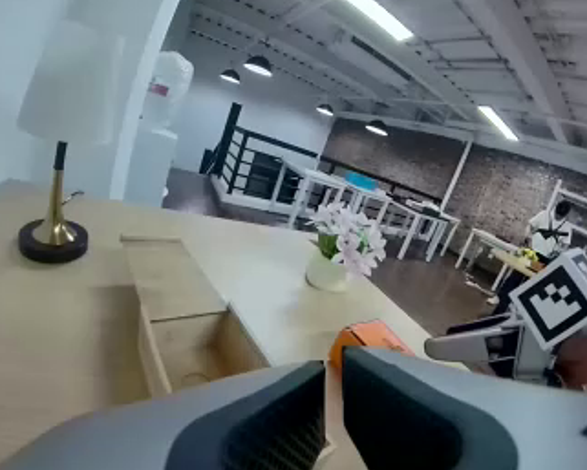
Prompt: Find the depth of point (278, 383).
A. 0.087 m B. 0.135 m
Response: A

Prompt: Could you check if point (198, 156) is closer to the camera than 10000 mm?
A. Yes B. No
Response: A

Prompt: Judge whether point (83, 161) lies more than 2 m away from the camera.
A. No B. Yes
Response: A

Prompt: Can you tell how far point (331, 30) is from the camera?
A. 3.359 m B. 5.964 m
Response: A

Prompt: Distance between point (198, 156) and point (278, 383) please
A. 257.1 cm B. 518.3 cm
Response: B

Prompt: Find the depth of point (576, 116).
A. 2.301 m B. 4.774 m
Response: A

